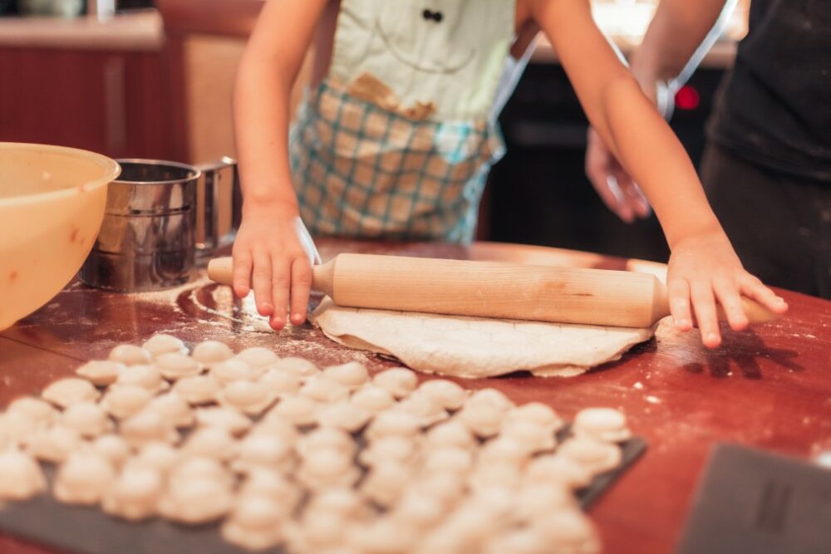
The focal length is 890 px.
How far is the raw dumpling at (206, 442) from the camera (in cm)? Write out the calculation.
Opposite edges: (184, 443), (236, 452)
True span ≈ 3.5 cm
Apparent span = √((236 - 184)² + (452 - 443)²) = 53 px
Distance from the camera = focal length × true span / apparent span = 890 × 3.5 / 53 = 58.8 cm
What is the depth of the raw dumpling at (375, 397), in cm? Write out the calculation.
Opposite edges: (356, 391), (390, 407)
True span ≈ 2.9 cm
Apparent span = √((390 - 356)² + (407 - 391)²) = 38 px
Distance from the camera = focal length × true span / apparent span = 890 × 2.9 / 38 = 67.9 cm
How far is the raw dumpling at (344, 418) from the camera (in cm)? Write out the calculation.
Opposite edges: (321, 411), (368, 422)
True span ≈ 3.5 cm
Apparent span = √((368 - 321)² + (422 - 411)²) = 48 px
Distance from the camera = focal length × true span / apparent span = 890 × 3.5 / 48 = 64.9 cm
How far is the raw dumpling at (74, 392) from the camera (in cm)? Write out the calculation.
Opposite edges: (41, 398), (95, 386)
True span ≈ 4.2 cm
Apparent span = √((95 - 41)² + (398 - 386)²) = 55 px
Distance from the camera = focal length × true span / apparent span = 890 × 4.2 / 55 = 68.0 cm
